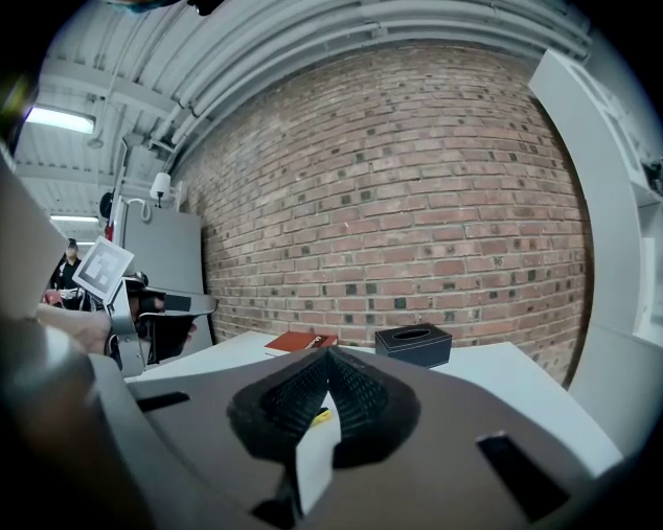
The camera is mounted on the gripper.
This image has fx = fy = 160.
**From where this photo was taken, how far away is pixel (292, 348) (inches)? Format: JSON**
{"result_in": 20.6}

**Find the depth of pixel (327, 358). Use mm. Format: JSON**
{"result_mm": 101}

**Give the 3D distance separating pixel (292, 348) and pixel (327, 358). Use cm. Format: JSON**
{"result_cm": 50.4}

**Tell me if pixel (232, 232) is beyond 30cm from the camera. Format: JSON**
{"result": true}

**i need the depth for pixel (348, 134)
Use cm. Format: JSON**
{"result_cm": 57.4}

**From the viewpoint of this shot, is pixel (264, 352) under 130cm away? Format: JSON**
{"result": true}

